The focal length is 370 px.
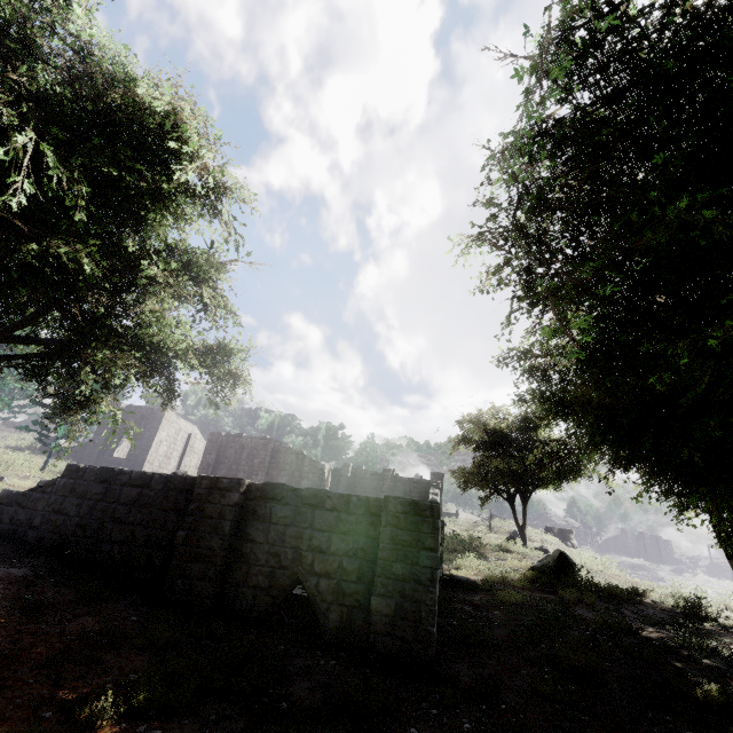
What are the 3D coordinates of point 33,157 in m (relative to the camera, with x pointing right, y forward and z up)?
(-4.96, 5.46, 3.12)

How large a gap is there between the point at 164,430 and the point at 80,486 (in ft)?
84.0

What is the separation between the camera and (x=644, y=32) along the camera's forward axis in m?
2.86

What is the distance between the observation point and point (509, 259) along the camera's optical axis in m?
5.18

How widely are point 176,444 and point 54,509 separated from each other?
2799cm

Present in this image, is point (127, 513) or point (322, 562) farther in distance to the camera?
point (127, 513)

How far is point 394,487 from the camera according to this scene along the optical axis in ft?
122

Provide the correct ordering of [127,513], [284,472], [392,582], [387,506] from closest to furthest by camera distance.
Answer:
[392,582] → [387,506] → [127,513] → [284,472]

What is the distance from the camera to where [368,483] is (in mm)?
37938

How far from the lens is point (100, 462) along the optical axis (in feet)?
106

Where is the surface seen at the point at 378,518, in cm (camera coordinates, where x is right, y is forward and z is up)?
(29, 871, -361)

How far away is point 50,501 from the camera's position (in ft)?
34.6

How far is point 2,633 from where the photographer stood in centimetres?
591

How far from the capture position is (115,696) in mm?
4992

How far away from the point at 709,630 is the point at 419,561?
30.5 feet

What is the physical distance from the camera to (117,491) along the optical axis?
1030 cm

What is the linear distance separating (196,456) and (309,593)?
3615cm

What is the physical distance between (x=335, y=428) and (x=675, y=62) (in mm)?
75343

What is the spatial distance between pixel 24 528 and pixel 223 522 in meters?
6.28

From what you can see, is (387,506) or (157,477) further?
(157,477)

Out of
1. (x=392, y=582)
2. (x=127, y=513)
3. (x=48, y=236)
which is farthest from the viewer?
(x=127, y=513)

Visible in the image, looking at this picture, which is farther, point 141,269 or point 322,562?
point 322,562

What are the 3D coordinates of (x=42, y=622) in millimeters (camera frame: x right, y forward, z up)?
(-5766, 6531, -4562)
